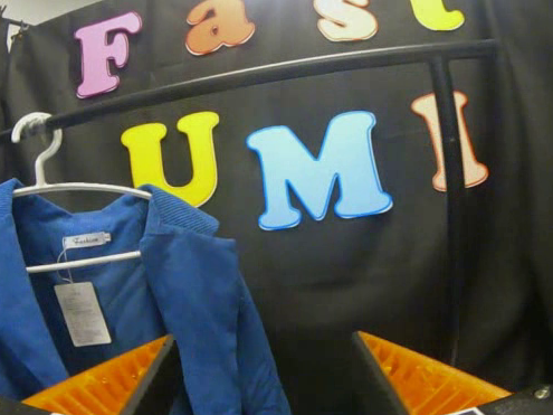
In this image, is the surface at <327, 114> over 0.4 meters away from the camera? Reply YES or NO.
YES
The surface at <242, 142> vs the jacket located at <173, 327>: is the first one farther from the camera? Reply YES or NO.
YES
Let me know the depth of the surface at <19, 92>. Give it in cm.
I'd say 107.8 centimeters.
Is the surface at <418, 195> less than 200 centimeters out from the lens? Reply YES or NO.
YES
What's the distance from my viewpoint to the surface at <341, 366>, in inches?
Maybe 38.2 inches.
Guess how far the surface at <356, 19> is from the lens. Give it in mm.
It's roughly 949 millimeters from the lens.
